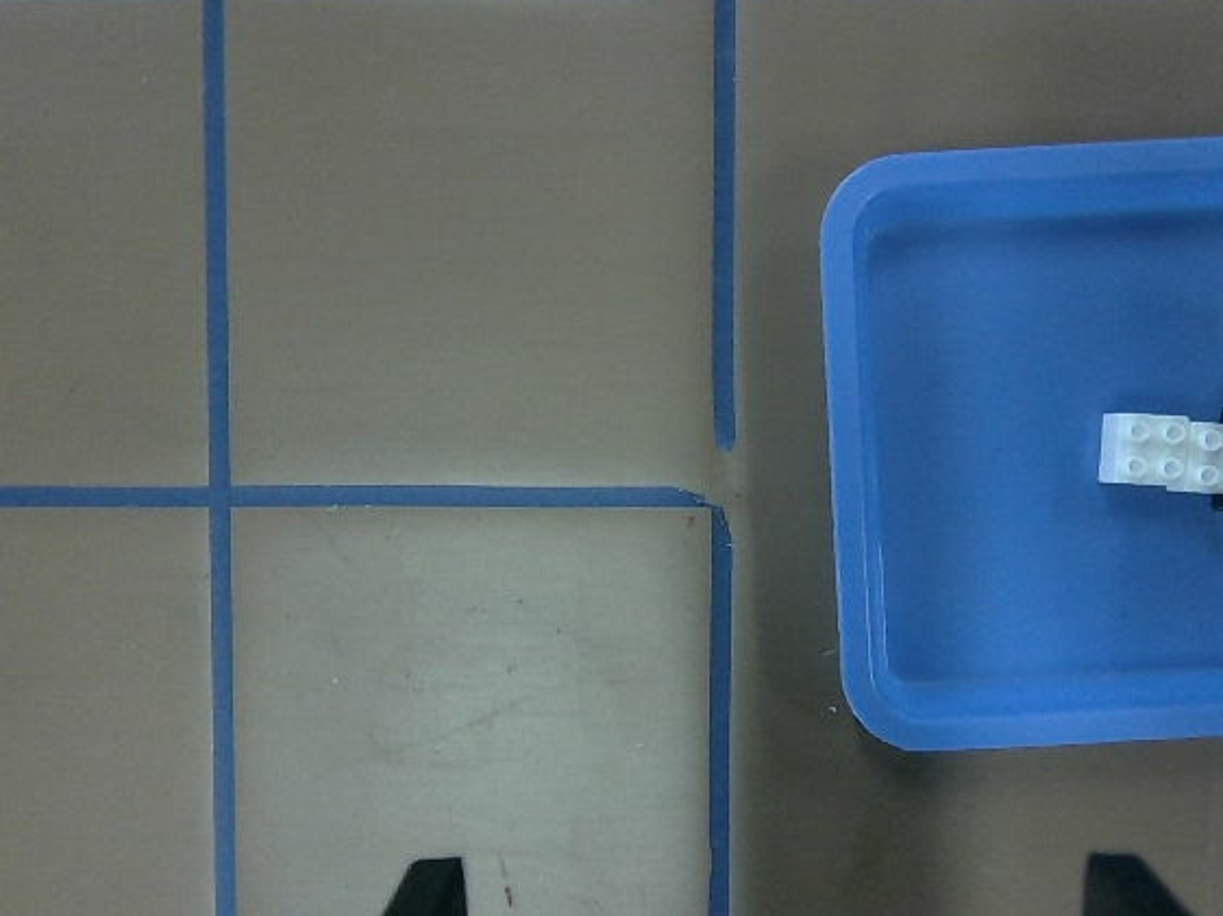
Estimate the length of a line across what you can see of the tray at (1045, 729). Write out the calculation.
Actual size ≈ 26.4 cm
Edges: (1103, 145), (1132, 740)
Size in the image = √((1132 − 1103)² + (740 − 145)²) = 596 px
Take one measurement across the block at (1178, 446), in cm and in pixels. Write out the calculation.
Actual size ≈ 3.3 cm
Edges: (1174, 489), (1182, 416)
Size in the image = √((1182 − 1174)² + (489 − 416)²) = 73 px
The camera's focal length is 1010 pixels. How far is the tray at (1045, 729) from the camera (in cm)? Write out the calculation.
Distance = focal length × actual size / size in the image = 1010 × 26.4 / 596 = 44.7 cm
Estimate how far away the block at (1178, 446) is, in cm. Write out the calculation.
Distance = focal length × actual size / size in the image = 1010 × 3.3 / 73 = 45.7 cm
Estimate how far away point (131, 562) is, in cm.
48.8
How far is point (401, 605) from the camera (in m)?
0.487
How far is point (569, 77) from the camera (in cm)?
47.4
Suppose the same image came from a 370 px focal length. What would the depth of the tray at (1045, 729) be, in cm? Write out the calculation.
Distance = focal length × actual size / size in the image = 370 × 26.4 / 596 = 16.4 cm
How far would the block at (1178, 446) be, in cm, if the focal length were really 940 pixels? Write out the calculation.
Distance = focal length × actual size / size in the image = 940 × 3.3 / 73 = 42.5 cm
